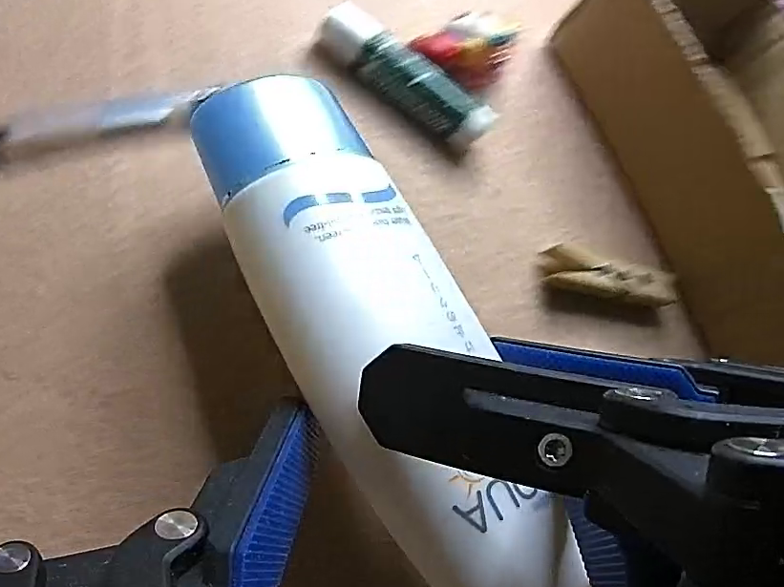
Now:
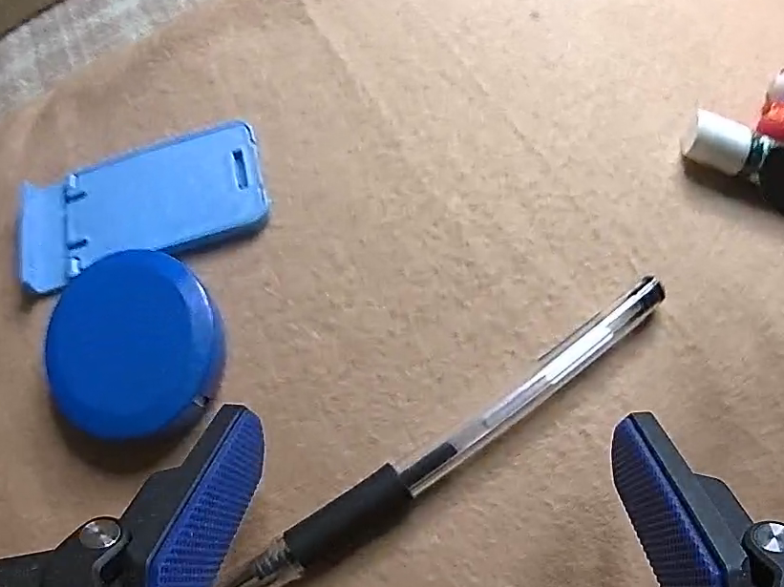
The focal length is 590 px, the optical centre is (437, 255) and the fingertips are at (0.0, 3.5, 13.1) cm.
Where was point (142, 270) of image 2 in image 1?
out of view
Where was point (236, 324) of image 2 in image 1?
out of view
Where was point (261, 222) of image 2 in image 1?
out of view
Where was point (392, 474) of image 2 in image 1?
out of view
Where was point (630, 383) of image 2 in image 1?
[164, 158]
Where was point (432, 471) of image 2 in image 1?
out of view
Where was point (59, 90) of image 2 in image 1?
out of view
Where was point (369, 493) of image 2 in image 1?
out of view
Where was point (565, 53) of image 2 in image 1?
out of view
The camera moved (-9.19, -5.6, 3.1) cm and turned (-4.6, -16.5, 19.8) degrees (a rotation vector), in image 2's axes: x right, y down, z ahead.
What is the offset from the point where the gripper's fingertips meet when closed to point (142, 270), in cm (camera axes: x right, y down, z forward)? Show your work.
Same point in image 1: out of view, so can't triangulate
Depth ≈ 13.9 cm
Right of the camera ≈ -7.6 cm
Down from the camera ≈ 0.4 cm
From the fingertips = (right, down, depth) - fingertips = (-7.6, 0.4, 13.9) - (0.0, 3.5, 13.1) = (-7.6, -3.1, 0.8) cm
Would the fingertips close on that exact spot? no
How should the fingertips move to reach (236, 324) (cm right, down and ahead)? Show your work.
Same point in image 1: out of view, so can't triangulate
Depth ≈ 14.8 cm
Right of the camera ≈ -5.3 cm
Down from the camera ≈ 1.8 cm
From the fingertips = (right, down, depth) - fingertips = (-5.3, 1.8, 14.8) - (0.0, 3.5, 13.1) = (-5.3, -1.7, 1.7) cm
Would the fingertips close on that exact spot? no
